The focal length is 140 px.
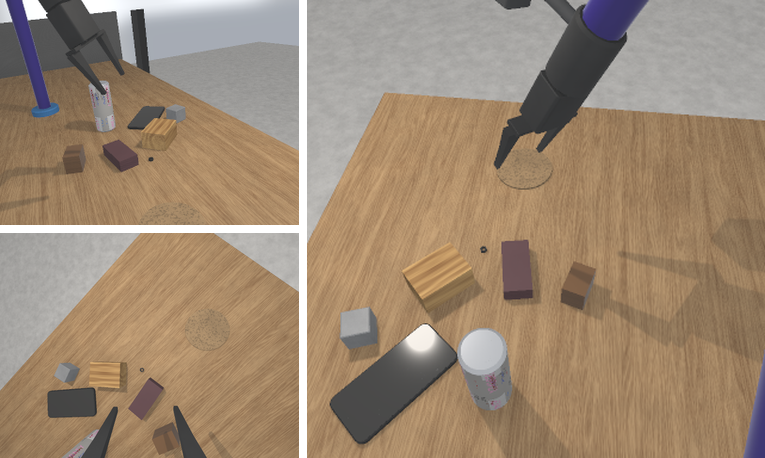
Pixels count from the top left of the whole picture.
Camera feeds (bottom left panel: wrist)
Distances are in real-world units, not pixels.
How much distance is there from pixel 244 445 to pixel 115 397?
12.41 inches

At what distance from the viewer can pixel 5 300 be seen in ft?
4.755

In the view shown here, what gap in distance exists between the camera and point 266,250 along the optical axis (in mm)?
957

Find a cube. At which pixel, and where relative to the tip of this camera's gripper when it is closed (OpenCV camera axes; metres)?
[66,372], offset (-0.214, -0.003, 0.199)

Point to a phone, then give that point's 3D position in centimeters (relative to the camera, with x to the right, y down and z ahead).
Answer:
(72, 402), at (-21.7, 16.1, 38.3)

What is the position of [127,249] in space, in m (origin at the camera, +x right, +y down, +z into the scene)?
(-0.064, -0.276, 0.397)

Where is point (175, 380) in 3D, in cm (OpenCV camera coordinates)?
(6.3, 8.6, 33.8)

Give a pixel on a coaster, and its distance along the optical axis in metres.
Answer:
(207, 329), 0.328 metres

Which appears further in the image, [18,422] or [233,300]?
[18,422]

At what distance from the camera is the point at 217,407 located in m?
0.313

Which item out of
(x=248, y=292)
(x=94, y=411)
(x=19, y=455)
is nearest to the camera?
(x=248, y=292)

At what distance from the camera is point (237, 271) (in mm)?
328

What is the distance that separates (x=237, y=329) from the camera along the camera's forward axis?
1.042ft

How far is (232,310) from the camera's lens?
323mm

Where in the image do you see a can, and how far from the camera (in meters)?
(81, 446), 0.295 meters

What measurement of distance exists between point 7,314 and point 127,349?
179.6 cm

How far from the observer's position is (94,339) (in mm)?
394

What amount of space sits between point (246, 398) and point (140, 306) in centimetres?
33.4

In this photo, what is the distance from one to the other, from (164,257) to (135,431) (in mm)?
463

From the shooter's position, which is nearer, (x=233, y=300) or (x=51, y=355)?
(x=233, y=300)

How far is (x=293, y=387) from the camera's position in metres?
0.286

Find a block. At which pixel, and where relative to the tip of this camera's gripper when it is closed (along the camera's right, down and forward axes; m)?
(146, 398), offset (-0.004, 0.051, 0.162)
